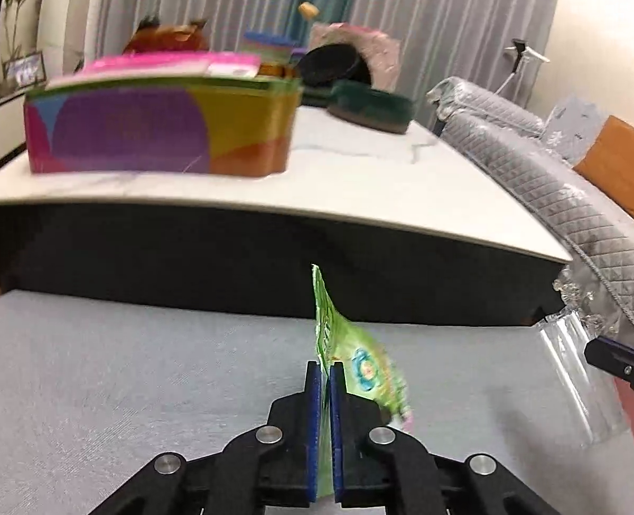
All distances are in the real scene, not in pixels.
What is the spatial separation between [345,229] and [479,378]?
0.577 ft

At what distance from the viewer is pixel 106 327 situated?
21.4 cm

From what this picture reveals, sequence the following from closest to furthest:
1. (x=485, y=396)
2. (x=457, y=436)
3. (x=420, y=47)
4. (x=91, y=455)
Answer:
(x=91, y=455) < (x=457, y=436) < (x=485, y=396) < (x=420, y=47)

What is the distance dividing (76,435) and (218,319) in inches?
5.66

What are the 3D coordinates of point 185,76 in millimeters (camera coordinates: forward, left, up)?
(183, 88, 124)

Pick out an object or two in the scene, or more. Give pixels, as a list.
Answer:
- orange cushion (632,178)

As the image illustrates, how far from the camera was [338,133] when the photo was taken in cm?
39.5

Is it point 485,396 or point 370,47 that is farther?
point 370,47

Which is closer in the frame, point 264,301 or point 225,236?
point 225,236

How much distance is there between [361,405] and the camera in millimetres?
85

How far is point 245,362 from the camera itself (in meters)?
0.221

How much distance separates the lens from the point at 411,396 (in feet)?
0.727

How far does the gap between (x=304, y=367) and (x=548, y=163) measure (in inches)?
47.44

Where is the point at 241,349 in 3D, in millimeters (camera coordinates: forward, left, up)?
(229, 56, -67)

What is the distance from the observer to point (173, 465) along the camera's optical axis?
0.055 meters

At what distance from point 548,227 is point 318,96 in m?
0.768

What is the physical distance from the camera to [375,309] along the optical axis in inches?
10.55

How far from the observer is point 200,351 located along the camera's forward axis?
21.9 centimetres
